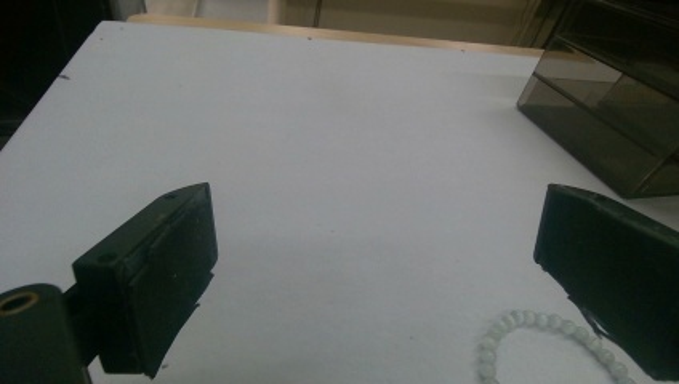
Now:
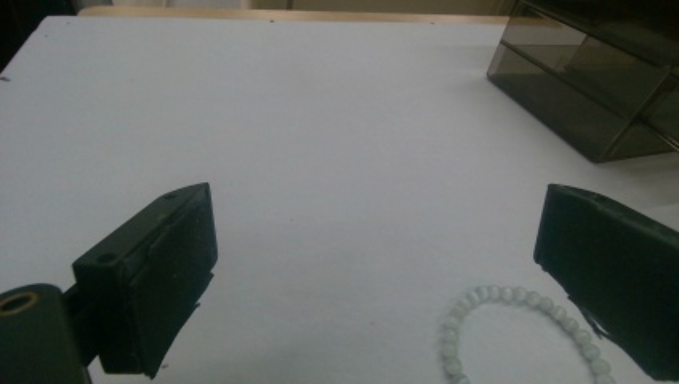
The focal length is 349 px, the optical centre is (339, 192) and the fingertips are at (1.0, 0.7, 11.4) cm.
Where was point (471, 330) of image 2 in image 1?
[507, 353]
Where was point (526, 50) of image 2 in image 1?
[558, 83]
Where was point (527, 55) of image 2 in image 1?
[560, 88]
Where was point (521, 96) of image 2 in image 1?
[551, 128]
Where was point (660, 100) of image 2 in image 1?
out of view
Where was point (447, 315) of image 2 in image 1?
[484, 336]
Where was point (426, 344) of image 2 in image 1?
[464, 363]
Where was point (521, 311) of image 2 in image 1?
[556, 338]
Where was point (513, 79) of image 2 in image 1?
[543, 110]
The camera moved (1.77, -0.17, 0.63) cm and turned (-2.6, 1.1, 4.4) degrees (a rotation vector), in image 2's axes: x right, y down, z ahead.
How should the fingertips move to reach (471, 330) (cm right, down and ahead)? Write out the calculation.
Same point in image 1: (507, 353)
Lens distortion: small
Without the rotation = (507, 353) rotated by (2.6, -1.1, -4.4) degrees = (507, 320)
Disparity in x = 507 − 471 = 36 px
Pixels from centre = 507 − 339 = 168 px
Depth = (focal length × move right − pixels from centre × move ahead) / disparity = (349 × 1.77 − 168 × 0.63) / 36 = (617.73 − 105.84) / 36 = 511.89 / 36 = 14.2 cm
Right of the camera = (x − centre x) × depth / focal length = (471 − 339) × 14.2 / 349 = 5.4 cm
Down from the camera = (y − centre y) × depth / focal length = (330 − 192) × 14.2 / 349 = 5.6 cm
From the fingertips = (right, down, depth) − fingertips = (5.4, 5.6, 14.2) − (1.0, 0.7, 11.4) = (4.4, 4.9, 2.8) cm
Is that point where the fingertips would close? no
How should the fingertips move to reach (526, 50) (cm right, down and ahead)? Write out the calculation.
Same point in image 1: (558, 83)
Lens distortion: small
Without the rotation = (558, 83) rotated by (2.6, -1.1, -4.4) degrees = (543, 50)
Disparity in x = 543 − 526 = 17 px
Pixels from centre = 543 − 339 = 204 px
Depth = (focal length × move right − pixels from centre × move ahead) / disparity = (349 × 1.77 − 204 × 0.63) / 17 = (617.73 − 128.52) / 17 = 489.21 / 17 = 28.8 cm
Right of the camera ≈ 15.5 cm
Down from the camera ≈ -11.9 cm
From the fingertips = (right, down, depth) − fingertips = (15.5, -11.9, 28.8) − (1.0, 0.7, 11.4) = (14.5, -12.6, 17.4) cm
Is that point where the fingertips would close? no
